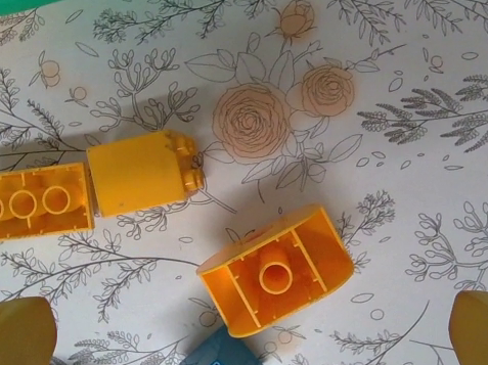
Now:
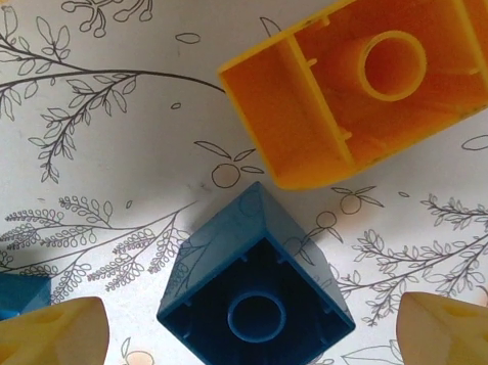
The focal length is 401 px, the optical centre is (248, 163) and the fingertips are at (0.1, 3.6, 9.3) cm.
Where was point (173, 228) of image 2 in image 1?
[175, 352]
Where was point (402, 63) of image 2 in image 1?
[283, 274]
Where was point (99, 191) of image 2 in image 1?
[132, 328]
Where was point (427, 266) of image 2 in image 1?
out of view
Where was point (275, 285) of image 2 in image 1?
out of view
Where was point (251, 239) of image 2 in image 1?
[210, 364]
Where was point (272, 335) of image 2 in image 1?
out of view
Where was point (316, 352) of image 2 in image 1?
out of view
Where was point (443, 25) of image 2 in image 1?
[301, 256]
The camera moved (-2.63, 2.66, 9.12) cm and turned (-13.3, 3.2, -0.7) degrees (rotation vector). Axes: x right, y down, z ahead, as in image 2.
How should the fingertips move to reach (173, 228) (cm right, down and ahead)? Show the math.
Match in image 1: (175, 352)
Lens distortion: small, but the shift is too small to rely on once the turn is undone
Depth by eye ≈ 12.7 cm
Right of the camera = (x - centre x) · depth / focal length = (173 - 248) · 12.7 / 401 = -2.4 cm
Down from the camera = (y - centre y) · depth / focal length = (228 - 163) · 12.7 / 401 = 2.1 cm
From the fingertips = (right, down, depth) - fingertips = (-2.4, 2.1, 12.7) - (0.1, 3.6, 9.3) = (-2.5, -1.5, 3.4) cm
Between the fingers? no
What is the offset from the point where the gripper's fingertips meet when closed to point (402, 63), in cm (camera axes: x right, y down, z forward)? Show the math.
Match in image 1: (283, 274)
Lens distortion: small
With the camera's turn undone = (283, 274) rotated by (13.3, -3.2, 0.7) degrees = (259, 178)
Parallax in x = 259 - 402 = -143 px
Pixels from centre = 259 - 248 = 11 px
Depth = (focal length · move right - pixels from centre · move ahead) / parallax = (401 · (-2.63) - 11 · 9.12) / (-143) = (-1054.63 - 100.32) / (-143) = -1154.95 / (-143) = 8.1 cm
Right of the camera = (x - centre x) · depth / focal length = (402 - 248) · 8.1 / 401 = 3.1 cm
Down from the camera = (y - centre y) · depth / focal length = (63 - 163) · 8.1 / 401 = -2.0 cm
From the fingertips = (right, down, depth) - fingertips = (3.1, -2.0, 8.1) - (0.1, 3.6, 9.3) = (3.0, -5.6, -1.2) cm
Between the fingers? no
